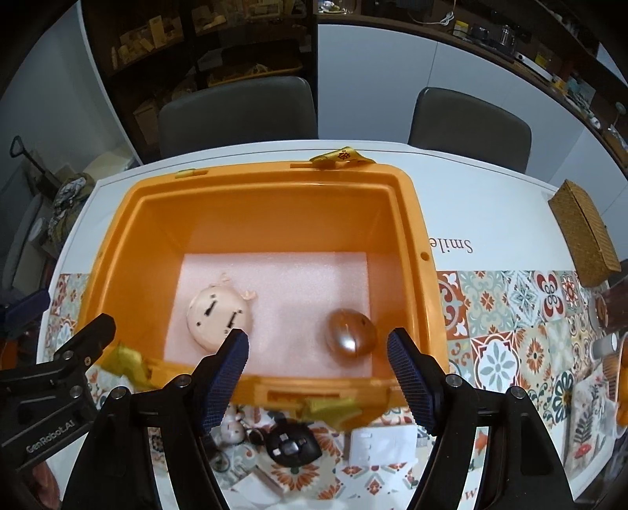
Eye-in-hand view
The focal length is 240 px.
<question>What's the distance between the orange bin at [251, 177] and the point at [341, 111]? Round it. Tell me briefly.</question>
<answer>71 centimetres or so.</answer>
<question>Distance, the point at [198, 190] to the point at [493, 224]? Round it. Tell me briefly.</question>
<answer>About 47 centimetres.</answer>
<question>Is the orange bin at [251, 177] further away from the camera than the point at [493, 224]? (yes/no)</question>
<answer>no</answer>
<question>please estimate depth for the point at [341, 111]
Round it. Tell me briefly.</question>
<answer>It's about 71 centimetres away.</answer>
<question>How long would a straight line from the point at [203, 112] to the point at [125, 337] be? Round it. Tell me briefly.</question>
<answer>About 49 centimetres apart.</answer>
